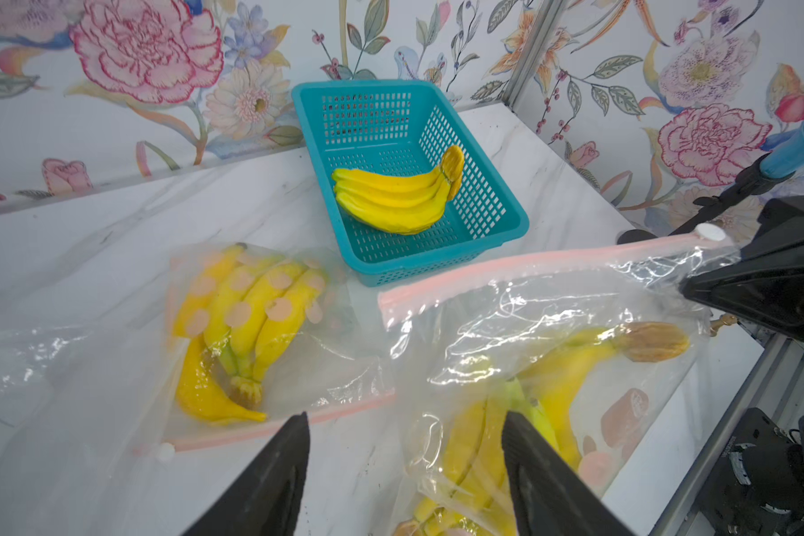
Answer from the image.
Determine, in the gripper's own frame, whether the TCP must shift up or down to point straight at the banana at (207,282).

Move the gripper down.

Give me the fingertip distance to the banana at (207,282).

Something like 30.5 cm.

